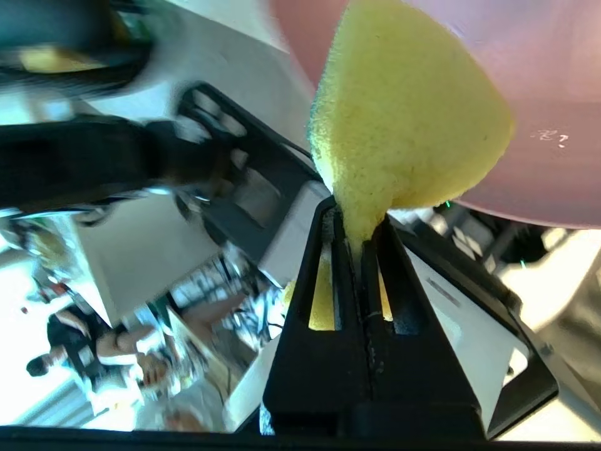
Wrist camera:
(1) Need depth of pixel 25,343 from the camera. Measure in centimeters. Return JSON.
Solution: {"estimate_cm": 314.5}
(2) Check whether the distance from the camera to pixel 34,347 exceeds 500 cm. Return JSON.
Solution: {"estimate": false}
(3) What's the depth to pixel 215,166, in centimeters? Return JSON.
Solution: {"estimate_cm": 49.1}
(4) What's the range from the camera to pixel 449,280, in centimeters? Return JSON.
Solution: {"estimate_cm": 41.2}
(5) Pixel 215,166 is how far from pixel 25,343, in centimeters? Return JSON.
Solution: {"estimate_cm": 347.8}
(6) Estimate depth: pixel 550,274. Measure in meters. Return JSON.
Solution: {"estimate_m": 0.941}
